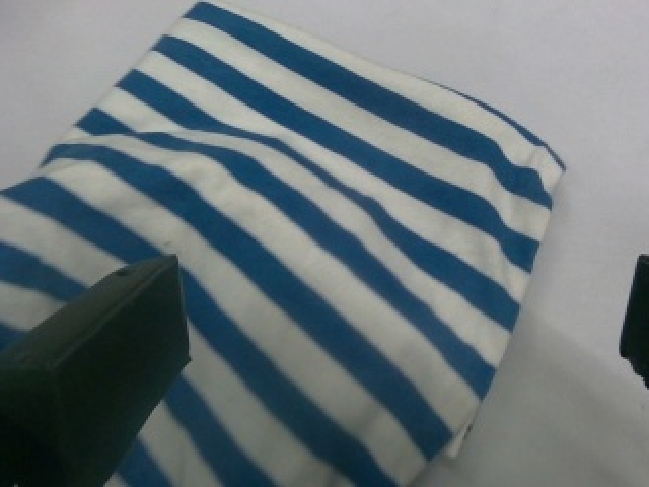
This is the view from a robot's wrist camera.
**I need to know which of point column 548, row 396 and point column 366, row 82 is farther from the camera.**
Point column 366, row 82 lies farther out.

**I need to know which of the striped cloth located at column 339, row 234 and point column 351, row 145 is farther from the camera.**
Point column 351, row 145 lies farther out.

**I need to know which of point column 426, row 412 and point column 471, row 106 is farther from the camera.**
Point column 471, row 106 lies farther out.

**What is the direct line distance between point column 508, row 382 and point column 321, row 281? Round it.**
About 6 centimetres.

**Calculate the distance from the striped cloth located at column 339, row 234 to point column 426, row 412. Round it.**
Around 5 centimetres, point to point.

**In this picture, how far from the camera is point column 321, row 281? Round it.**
About 11 centimetres from the camera.

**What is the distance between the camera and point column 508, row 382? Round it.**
I'd say 12 centimetres.

